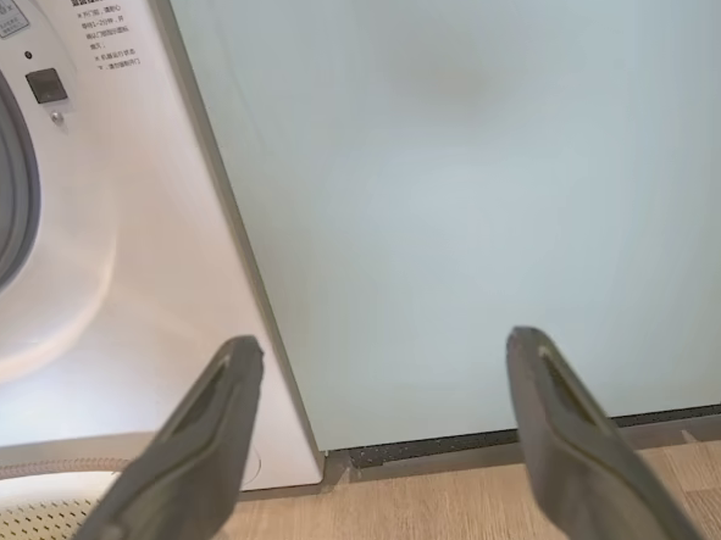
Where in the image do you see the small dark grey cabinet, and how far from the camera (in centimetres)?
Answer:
No small dark grey cabinet in view
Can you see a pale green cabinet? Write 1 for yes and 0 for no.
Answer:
1
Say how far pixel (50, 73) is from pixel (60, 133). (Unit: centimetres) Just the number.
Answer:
5
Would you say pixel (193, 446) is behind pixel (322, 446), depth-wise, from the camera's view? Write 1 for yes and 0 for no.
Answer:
0
